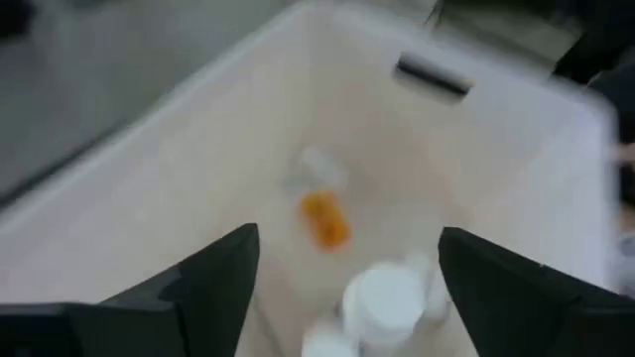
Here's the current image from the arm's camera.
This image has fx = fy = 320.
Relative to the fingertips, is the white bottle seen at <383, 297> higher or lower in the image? Lower.
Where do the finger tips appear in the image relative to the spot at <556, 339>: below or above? Above.
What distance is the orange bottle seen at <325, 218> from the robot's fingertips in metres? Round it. 0.29 meters.
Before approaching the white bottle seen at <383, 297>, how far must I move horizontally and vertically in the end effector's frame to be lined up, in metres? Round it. 0.04 meters right / 0.11 meters down.
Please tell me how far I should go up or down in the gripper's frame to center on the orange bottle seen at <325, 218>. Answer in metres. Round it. 0.12 meters down.
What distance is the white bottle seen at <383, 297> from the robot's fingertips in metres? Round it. 0.15 meters.
